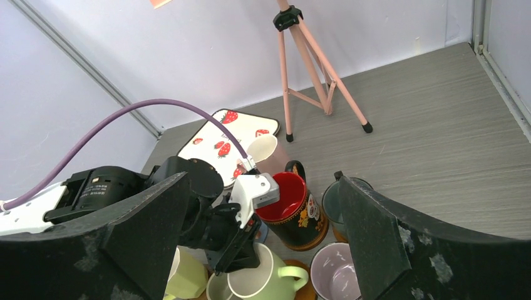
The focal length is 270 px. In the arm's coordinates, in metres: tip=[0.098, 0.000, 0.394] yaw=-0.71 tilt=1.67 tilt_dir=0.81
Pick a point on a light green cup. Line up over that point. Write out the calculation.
Light green cup: at (269, 275)
Spot straight below the gripper: below the image
Offset right in the image ~ -0.124 m
Offset up in the image ~ 0.057 m
Image right, in the arm's axes = (cos(yaw), sin(yaw)) = (cos(-0.71), sin(-0.71)) = (0.758, -0.652)
Image up, in the arm's axes = (-sin(yaw), cos(yaw)) = (0.652, 0.758)
Move = offset right * image right + offset up * image up = -0.124 * (0.758, -0.652) + 0.057 * (0.652, 0.758) = (-0.057, 0.124) m
New position = tip + move = (0.098, 0.000) + (-0.057, 0.124) = (0.041, 0.124) m
Distance to move = sqrt((-0.057)**2 + 0.124**2) = 0.136 m
Lined up to begin with (within 0.02 m)? 0.136 >= 0.02, so no
